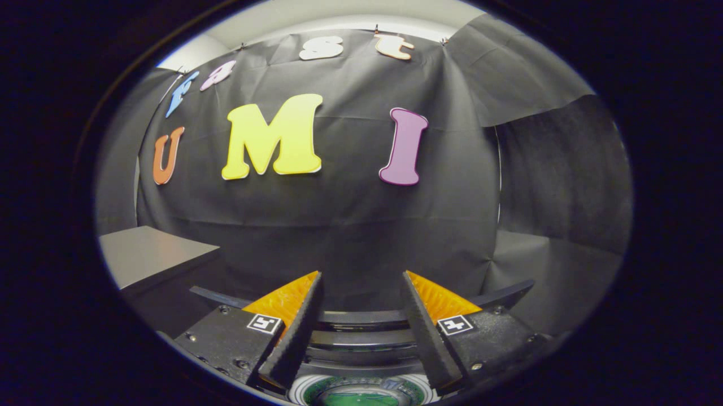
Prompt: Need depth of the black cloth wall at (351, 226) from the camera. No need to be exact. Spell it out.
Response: sixty centimetres

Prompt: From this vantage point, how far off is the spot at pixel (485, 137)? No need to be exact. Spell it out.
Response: fifty-one centimetres

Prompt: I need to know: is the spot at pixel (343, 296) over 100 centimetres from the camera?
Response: no

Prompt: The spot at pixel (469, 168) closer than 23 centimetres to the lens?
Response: no

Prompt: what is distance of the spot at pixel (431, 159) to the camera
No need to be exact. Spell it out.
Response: sixty centimetres

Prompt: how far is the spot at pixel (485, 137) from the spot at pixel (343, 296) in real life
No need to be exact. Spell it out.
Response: eighty-seven centimetres

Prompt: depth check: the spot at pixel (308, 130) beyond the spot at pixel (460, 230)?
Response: no

